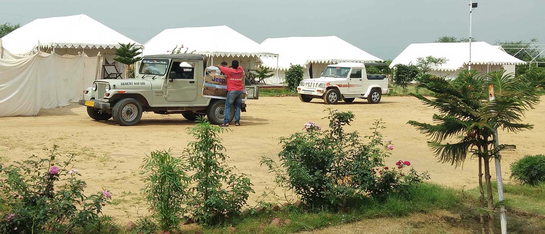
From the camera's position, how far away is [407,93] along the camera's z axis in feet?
100

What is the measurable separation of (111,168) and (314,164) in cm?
365

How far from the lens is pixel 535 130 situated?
561 inches

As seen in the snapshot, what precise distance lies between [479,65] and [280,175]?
4092 cm

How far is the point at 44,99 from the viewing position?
1642cm

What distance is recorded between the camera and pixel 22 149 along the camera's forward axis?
8977 millimetres

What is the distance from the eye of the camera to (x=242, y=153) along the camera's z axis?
9.48 m

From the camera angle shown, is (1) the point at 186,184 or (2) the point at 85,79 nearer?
(1) the point at 186,184

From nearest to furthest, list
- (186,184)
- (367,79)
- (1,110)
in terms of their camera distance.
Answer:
(186,184) → (1,110) → (367,79)

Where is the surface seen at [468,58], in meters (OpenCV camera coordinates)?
(16.01, -4.76, 41.31)

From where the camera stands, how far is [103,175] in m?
7.27

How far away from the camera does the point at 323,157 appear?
18.1 feet

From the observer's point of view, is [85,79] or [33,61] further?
[85,79]

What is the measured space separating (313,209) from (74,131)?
7.76 m

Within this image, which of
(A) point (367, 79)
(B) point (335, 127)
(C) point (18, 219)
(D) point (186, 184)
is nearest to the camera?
(C) point (18, 219)

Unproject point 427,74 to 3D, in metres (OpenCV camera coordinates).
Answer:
(1.56, -0.43, 5.09)

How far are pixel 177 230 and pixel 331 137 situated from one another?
81.2 inches

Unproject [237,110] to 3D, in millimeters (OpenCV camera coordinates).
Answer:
(-952, -181, 13742)

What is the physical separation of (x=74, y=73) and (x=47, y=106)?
6.26ft

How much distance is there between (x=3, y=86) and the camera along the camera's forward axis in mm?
13758

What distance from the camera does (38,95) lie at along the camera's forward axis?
14578 millimetres

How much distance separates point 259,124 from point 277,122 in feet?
2.44

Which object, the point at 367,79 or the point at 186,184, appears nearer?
the point at 186,184
